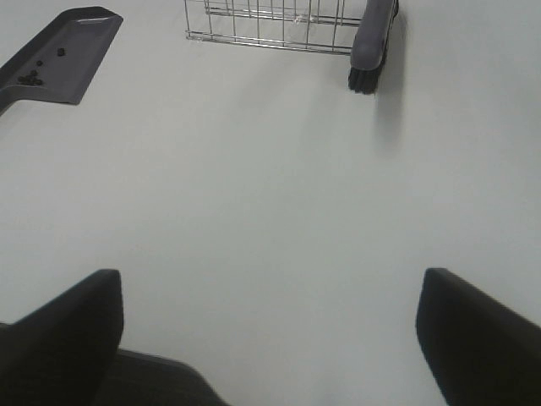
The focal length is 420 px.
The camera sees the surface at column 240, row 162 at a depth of 45.5 cm.
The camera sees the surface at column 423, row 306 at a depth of 11.8 cm.
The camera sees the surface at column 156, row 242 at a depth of 39.1 cm.
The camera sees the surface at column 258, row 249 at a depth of 38.6 cm.
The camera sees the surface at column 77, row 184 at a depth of 43.6 cm.
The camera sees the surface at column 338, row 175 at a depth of 44.2 cm.
